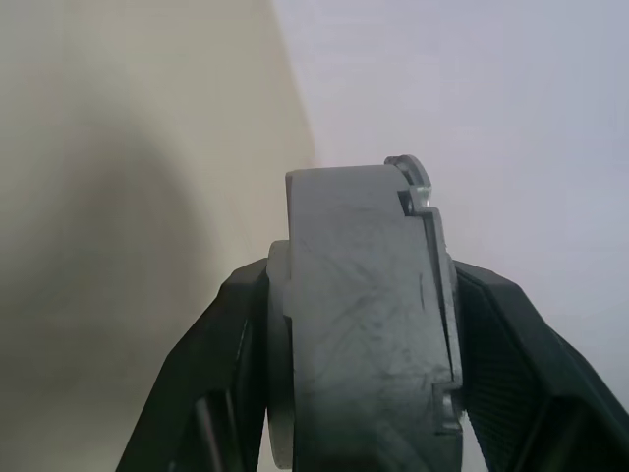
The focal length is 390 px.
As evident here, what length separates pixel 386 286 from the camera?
0.071m

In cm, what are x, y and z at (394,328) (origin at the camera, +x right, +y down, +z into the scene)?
(1.4, 1.6, 6.8)

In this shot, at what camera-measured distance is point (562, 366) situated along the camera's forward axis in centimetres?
6.0

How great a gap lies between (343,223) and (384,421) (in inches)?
1.47

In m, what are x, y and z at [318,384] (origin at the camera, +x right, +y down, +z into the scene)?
(0.001, 0.025, 0.065)

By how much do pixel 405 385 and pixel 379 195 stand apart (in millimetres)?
40

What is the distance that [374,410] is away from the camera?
64mm

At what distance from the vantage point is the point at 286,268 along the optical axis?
8.6 centimetres

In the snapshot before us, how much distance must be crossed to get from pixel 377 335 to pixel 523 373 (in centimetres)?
2.4

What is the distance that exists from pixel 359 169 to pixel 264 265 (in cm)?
3.2

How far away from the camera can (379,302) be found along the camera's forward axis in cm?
7.0

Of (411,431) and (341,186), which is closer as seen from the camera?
(411,431)

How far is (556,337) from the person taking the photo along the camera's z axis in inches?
2.55

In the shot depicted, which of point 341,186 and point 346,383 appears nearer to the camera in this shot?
point 346,383

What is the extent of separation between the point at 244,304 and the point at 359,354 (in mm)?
23

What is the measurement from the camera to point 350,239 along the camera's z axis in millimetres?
77

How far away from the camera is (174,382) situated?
0.199ft

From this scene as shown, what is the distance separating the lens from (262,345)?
7.6 centimetres

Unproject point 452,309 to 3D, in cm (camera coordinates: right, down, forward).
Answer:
(2.5, 1.3, 7.0)
